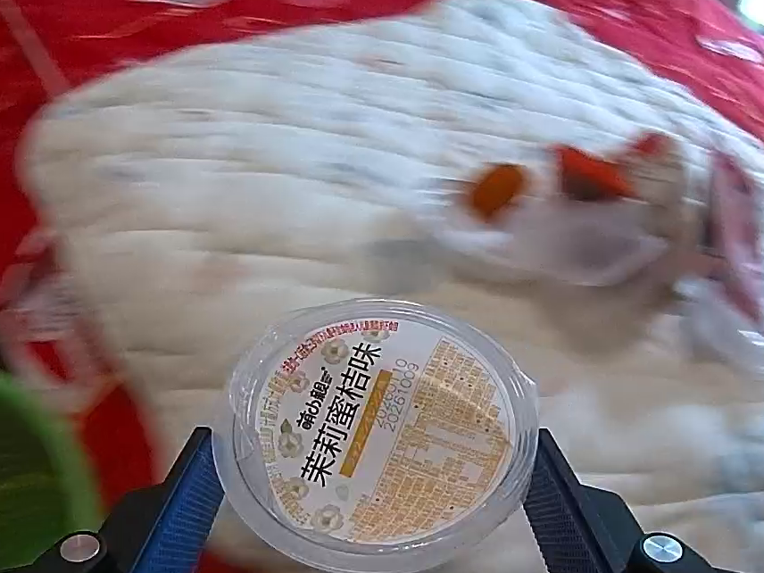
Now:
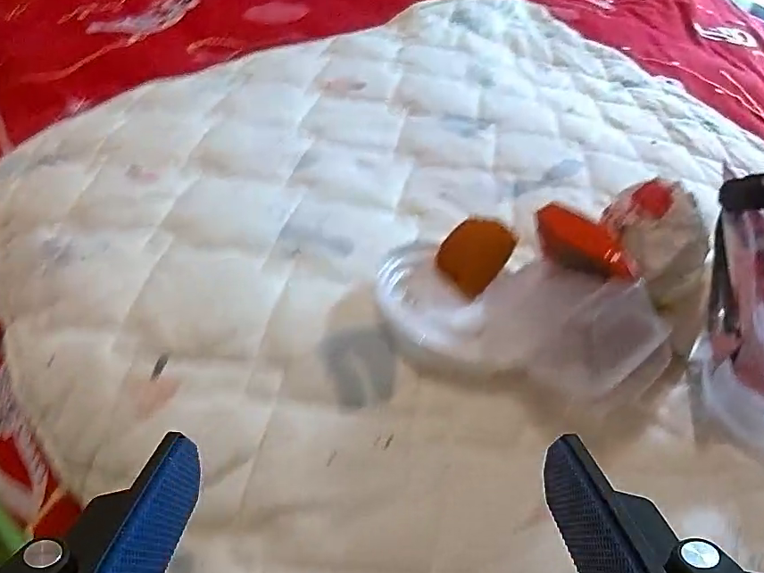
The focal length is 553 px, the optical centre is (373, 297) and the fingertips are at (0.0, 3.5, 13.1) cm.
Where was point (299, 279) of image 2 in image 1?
[345, 200]
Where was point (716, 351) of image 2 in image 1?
[704, 282]
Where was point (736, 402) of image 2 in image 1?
[723, 329]
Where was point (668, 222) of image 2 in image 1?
[661, 161]
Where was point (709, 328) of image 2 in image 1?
[699, 261]
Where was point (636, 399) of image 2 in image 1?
[635, 315]
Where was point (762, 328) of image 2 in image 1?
[745, 265]
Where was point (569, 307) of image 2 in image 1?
[581, 231]
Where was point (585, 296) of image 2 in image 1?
[594, 222]
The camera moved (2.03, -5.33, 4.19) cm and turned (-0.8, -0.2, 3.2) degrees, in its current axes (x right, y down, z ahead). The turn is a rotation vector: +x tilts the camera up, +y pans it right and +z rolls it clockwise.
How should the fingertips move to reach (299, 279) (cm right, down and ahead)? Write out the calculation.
Match in image 1: (345, 200)
Lens distortion: small
Without the rotation = (345, 200) rotated by (0.8, 0.2, -3.2) degrees = (341, 194)
Parallax in y = 194 - 279 = -85 px
Pixels from centre = 194 - 297 = -103 px
Depth = (focal length * move down - pixels from centre * move ahead) / parallax = (553 * (-5.33) - (-103) * 4.19) / (-85) = (-2947.49 - (-431.57)) / (-85) = -2515.92 / (-85) = 29.6 cm
Right of the camera = (x - centre x) * depth / focal length = (299 - 373) * 29.6 / 553 = -4.0 cm
Down from the camera = (y - centre y) * depth / focal length = (279 - 297) * 29.6 / 553 = -1.0 cm
Offset = (right, down, depth) - fingertips = (-4.0, -1.0, 29.6) - (0.0, 3.5, 13.1) = (-4.0, -4.5, 16.5) cm
Would closing now pinch that exact spot? no
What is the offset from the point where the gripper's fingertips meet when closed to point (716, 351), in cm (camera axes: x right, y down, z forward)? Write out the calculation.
Match in image 1: (704, 282)
Lens distortion: too large to triangulate
Depth ≈ 22.7 cm
Right of the camera ≈ 16.4 cm
Down from the camera ≈ 2.6 cm
Offset = (right, down, depth) - fingertips = (16.4, 2.6, 22.7) - (0.0, 3.5, 13.1) = (16.4, -0.9, 9.6) cm
Would closing now pinch that exact spot? no
